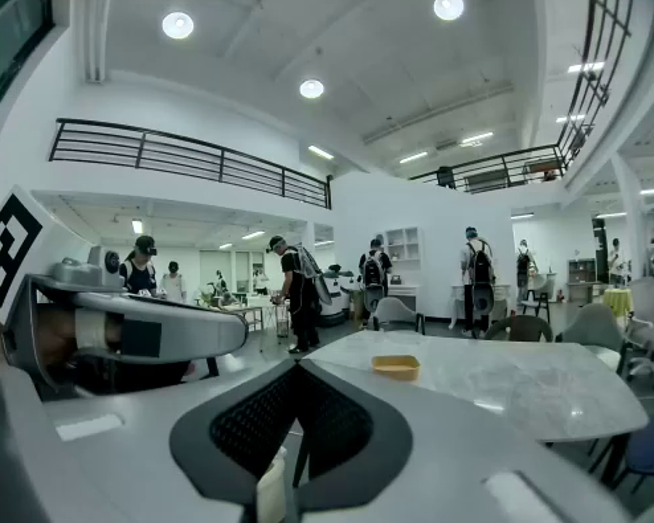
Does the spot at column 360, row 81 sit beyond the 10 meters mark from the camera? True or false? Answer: false
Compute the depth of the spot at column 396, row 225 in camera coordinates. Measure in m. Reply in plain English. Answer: The distance between the lens and the spot at column 396, row 225 is 4.03 meters.
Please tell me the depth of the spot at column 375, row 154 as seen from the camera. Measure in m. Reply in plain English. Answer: Along the camera's viewing axis, the spot at column 375, row 154 is 7.40 meters out.
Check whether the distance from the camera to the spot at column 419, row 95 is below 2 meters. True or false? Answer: false
